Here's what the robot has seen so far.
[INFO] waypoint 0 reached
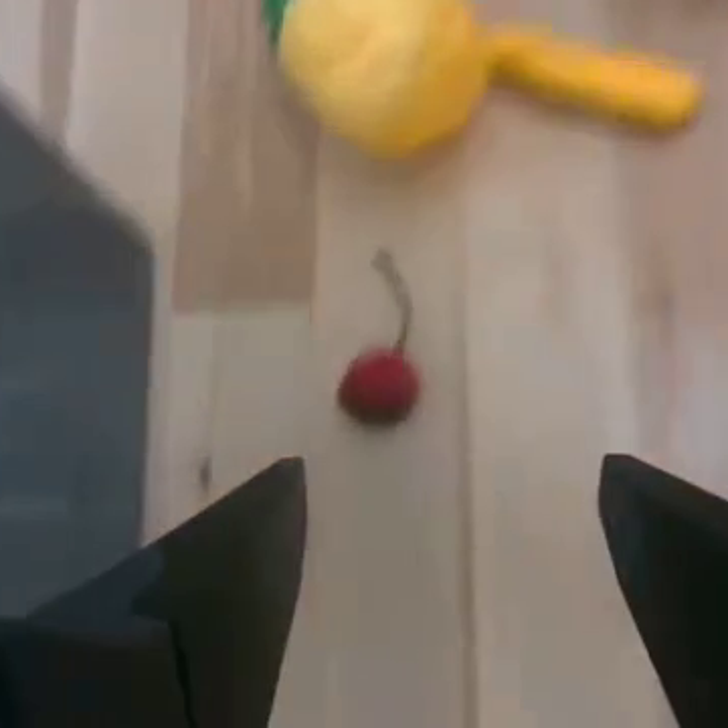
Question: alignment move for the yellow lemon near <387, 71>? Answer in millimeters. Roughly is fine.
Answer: 12 mm to the left and 66 mm up in the end effector's frame.

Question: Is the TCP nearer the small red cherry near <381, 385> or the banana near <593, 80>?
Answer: The small red cherry.

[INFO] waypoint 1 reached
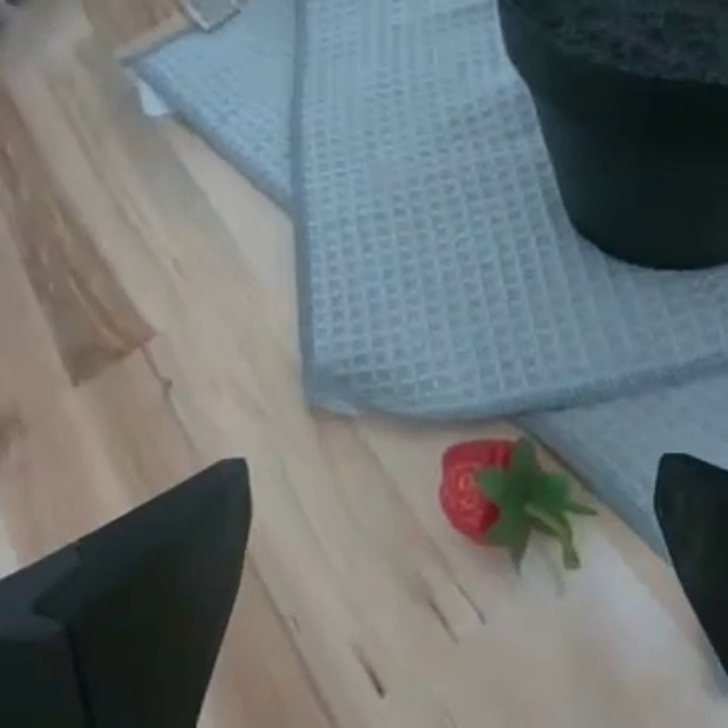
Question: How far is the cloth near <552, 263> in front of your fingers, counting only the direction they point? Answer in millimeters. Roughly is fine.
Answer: It's 139 mm.

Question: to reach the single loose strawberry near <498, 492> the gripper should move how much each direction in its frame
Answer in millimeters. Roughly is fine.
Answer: That's 19 mm to the right, 40 mm down and 62 mm forward.

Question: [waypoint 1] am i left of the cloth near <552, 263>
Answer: yes

